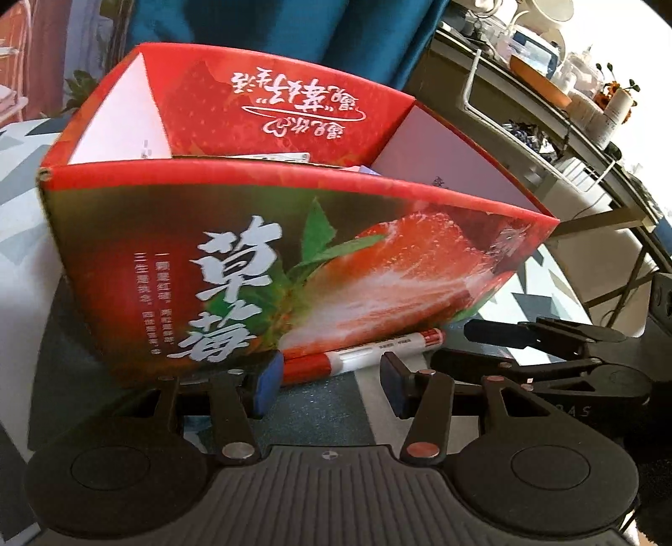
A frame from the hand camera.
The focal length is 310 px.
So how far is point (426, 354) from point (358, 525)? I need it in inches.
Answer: 8.2 in
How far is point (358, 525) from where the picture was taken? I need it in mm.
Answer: 41 mm
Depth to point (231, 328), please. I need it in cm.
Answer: 13.1 cm
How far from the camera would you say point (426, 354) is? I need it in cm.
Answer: 23.5 cm
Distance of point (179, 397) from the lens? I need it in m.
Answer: 0.085 m
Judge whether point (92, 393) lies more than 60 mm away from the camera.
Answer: yes
